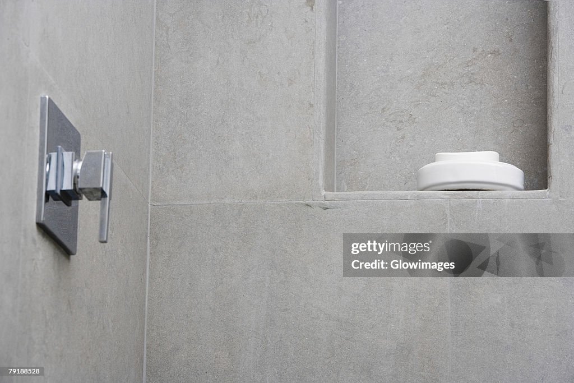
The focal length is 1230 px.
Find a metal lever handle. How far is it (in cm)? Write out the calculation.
Pixel: (81, 180)
Opposite edges: (55, 151), (109, 225)
Span in pixels = √((109 - 55)² + (225 - 151)²) = 92 px
True span ≈ 9.8 cm
Depth = focal length · true span / span in pixels = 1230 · 9.8 / 92 = 131.0 cm
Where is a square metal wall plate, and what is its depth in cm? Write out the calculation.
Pixel: (46, 205)
Opposite edges: (49, 97), (67, 253)
Span in pixels = √((67 - 49)² + (253 - 97)²) = 157 px
True span ≈ 17.3 cm
Depth = focal length · true span / span in pixels = 1230 · 17.3 / 157 = 135.5 cm
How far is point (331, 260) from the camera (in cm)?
188.3
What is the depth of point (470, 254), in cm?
186.8
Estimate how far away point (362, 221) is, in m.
1.897
